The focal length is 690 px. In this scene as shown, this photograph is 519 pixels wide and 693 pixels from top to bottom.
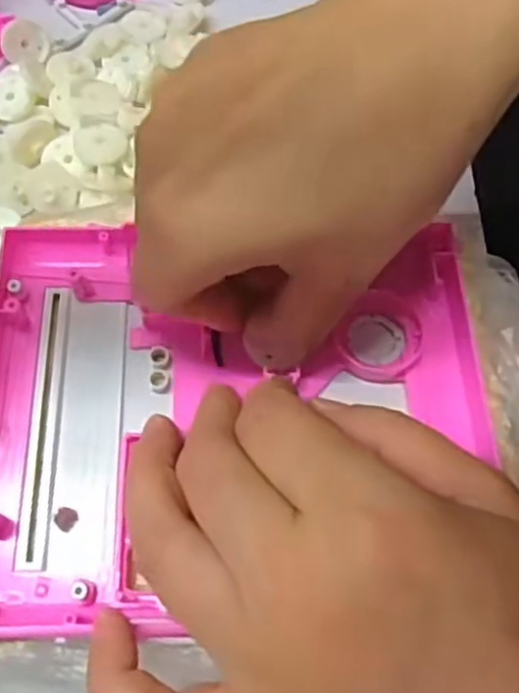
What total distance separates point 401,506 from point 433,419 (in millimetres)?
80

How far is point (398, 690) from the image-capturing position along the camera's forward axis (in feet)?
0.51

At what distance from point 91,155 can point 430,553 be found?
20.6 centimetres

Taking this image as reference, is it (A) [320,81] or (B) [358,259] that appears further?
(B) [358,259]

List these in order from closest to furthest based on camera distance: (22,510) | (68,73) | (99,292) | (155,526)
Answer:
(155,526)
(22,510)
(99,292)
(68,73)

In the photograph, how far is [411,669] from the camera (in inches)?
6.10

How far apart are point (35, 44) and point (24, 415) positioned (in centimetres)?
19.5

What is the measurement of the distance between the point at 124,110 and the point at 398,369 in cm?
16.8

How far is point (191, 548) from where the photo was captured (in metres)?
0.18

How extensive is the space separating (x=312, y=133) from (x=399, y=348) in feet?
0.36

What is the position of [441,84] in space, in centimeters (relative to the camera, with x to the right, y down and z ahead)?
(4.4, -6.3, 16.3)

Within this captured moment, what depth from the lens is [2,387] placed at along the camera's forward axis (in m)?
0.23

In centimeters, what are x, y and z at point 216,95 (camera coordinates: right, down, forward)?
(-1.1, -6.6, 17.5)

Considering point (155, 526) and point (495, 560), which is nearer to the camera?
point (495, 560)

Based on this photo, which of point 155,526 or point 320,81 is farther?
point 155,526

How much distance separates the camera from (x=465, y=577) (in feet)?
0.51

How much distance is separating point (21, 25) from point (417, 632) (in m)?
0.31

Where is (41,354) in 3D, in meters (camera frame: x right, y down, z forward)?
(-0.077, 0.003, 0.242)

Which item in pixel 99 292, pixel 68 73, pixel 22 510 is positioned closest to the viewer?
pixel 22 510

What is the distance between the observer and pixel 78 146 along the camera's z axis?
28.3 cm

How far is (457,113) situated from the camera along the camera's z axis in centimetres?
16.4

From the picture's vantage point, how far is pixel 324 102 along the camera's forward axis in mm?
162

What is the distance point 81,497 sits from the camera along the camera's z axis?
32.1 centimetres
